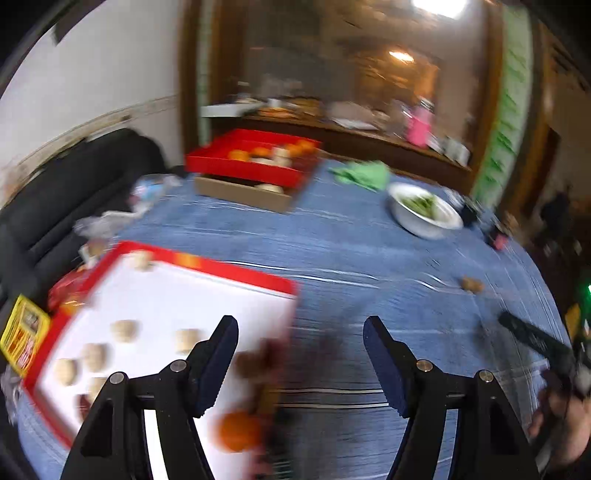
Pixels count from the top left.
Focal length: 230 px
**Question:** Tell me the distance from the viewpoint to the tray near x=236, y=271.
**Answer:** About 24.9 centimetres.

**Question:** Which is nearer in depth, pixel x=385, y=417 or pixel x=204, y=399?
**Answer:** Pixel x=204, y=399.

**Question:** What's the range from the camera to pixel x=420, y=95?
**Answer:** About 63.9 centimetres.

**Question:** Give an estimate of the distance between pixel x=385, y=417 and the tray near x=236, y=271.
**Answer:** About 21.6 centimetres.

